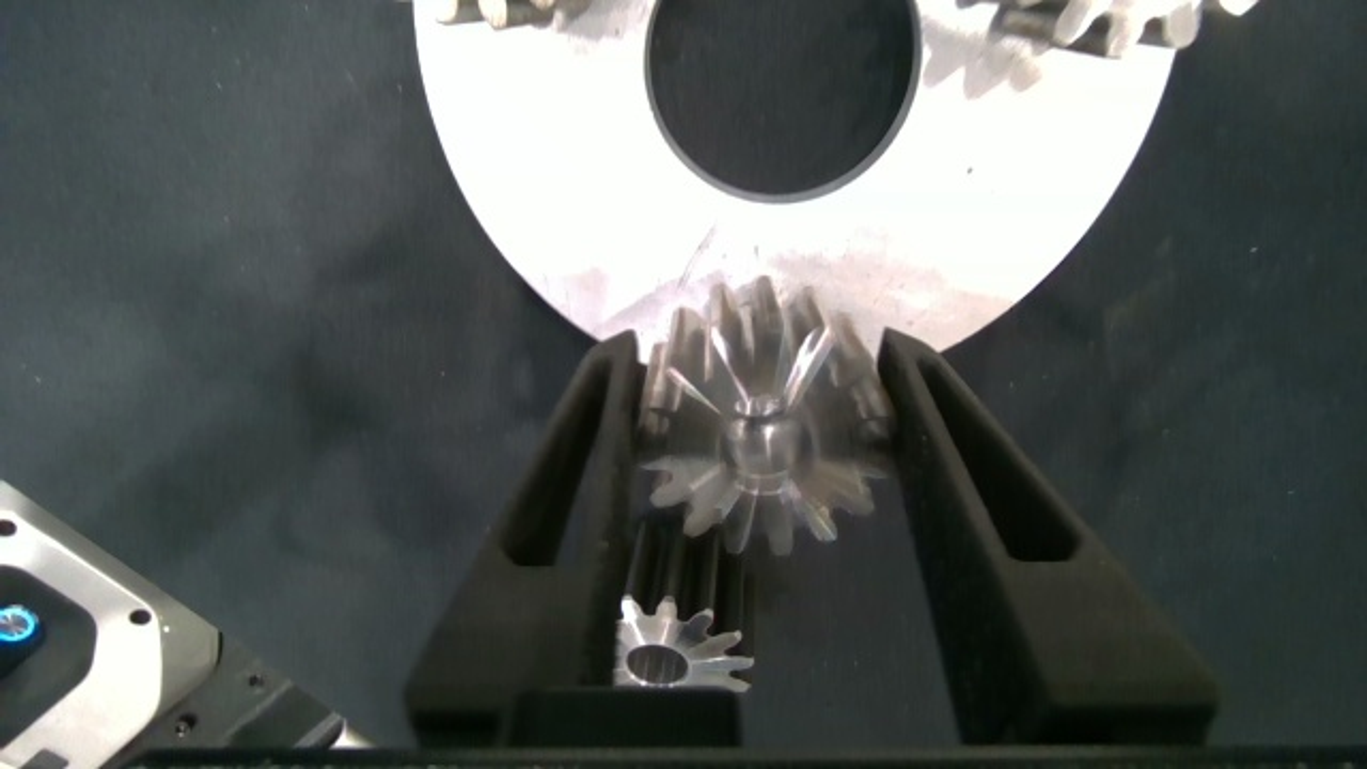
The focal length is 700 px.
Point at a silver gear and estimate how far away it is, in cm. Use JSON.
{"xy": [765, 415], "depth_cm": 10.6}
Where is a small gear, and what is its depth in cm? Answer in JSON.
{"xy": [671, 658], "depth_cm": 17.6}
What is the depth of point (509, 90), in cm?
13.8
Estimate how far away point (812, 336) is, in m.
0.110
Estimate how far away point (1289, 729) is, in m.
0.212
